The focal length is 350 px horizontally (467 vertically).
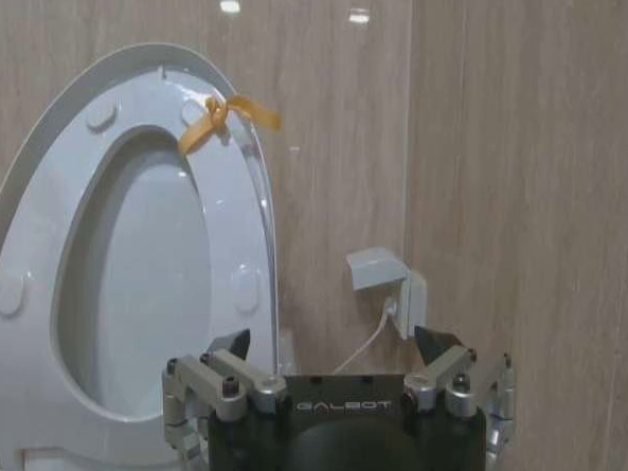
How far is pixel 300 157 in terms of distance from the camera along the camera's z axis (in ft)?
2.51

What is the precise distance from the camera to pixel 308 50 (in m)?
0.76

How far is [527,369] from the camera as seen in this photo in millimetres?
391

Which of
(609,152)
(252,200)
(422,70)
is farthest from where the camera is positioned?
(422,70)

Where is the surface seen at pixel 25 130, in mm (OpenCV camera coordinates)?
(-620, -169, 740)

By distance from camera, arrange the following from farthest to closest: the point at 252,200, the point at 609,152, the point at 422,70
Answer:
the point at 422,70 → the point at 252,200 → the point at 609,152

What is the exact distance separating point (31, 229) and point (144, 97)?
19.8 centimetres

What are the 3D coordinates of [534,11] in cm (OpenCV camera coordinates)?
(25.9, -19.8, 39.0)

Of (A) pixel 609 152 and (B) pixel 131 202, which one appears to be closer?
(A) pixel 609 152

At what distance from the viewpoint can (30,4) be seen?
2.394 feet

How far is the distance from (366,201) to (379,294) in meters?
0.16

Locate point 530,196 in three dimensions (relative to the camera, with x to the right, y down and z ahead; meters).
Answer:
(0.255, -0.035, 0.393)

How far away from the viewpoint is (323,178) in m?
0.77

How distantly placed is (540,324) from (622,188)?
0.14 metres

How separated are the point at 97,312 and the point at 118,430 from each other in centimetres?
12.8

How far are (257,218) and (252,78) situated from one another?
0.38 metres

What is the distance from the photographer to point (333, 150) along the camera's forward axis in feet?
2.51

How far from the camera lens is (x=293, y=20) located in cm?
76.1

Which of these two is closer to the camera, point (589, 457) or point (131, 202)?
point (589, 457)

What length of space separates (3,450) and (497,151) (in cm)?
72.8

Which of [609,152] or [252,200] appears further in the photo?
[252,200]

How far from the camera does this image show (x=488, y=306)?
1.564ft

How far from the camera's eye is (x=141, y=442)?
0.44 metres
